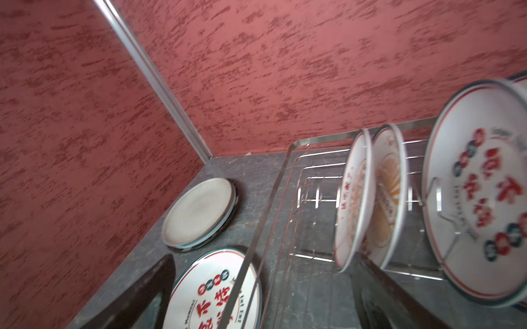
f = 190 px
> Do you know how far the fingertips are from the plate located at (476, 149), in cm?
26.9 cm
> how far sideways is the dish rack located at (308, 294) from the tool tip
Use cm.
Right: 7.5 cm
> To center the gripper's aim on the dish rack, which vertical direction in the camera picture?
Down
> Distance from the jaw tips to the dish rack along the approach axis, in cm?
10.2 cm
